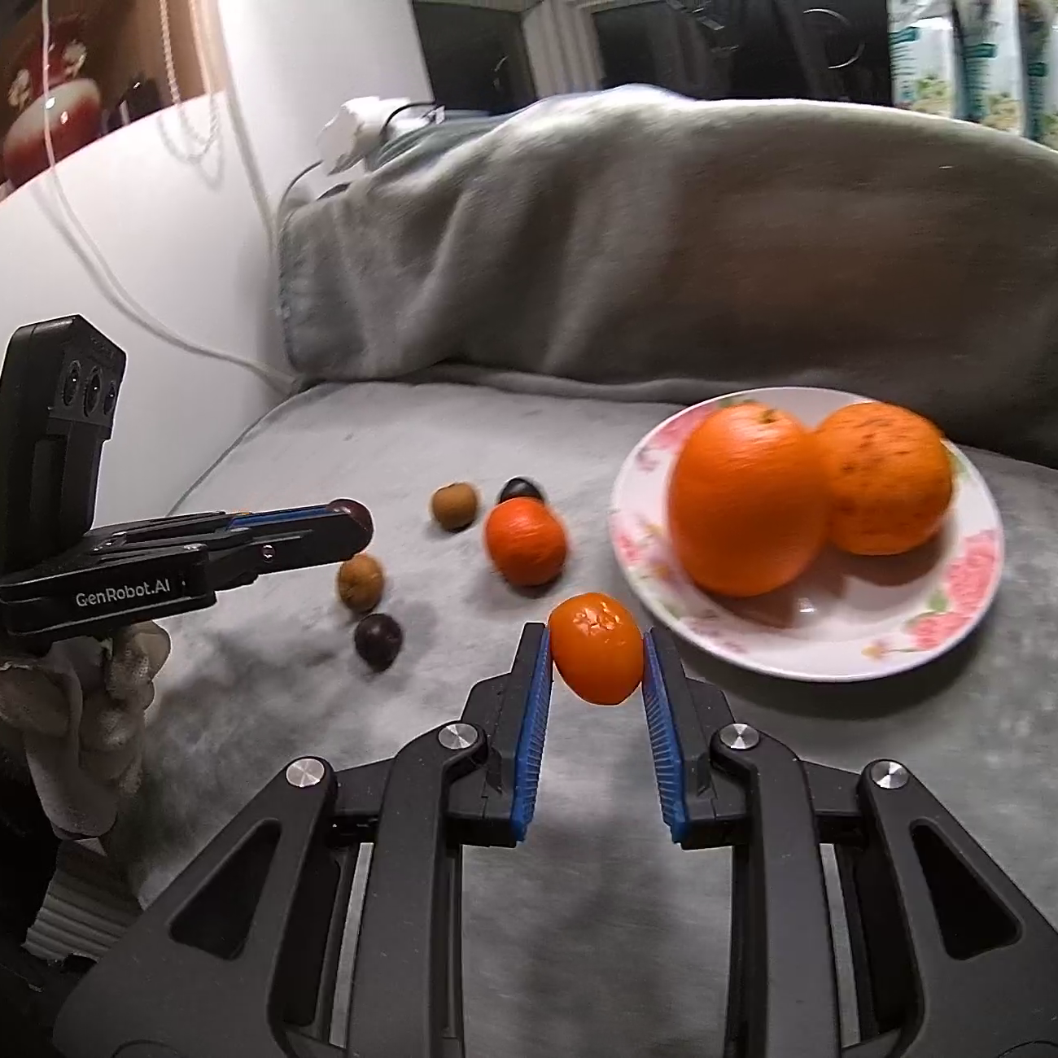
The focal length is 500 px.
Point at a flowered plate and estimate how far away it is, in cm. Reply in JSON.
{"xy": [946, 627], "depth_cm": 14.4}
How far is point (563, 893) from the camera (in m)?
0.127
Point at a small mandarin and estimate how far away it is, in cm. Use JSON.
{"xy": [596, 660], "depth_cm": 11.3}
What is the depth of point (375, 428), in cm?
38.0
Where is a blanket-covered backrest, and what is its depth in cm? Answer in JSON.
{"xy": [751, 245], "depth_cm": 23.6}
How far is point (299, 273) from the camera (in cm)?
39.5
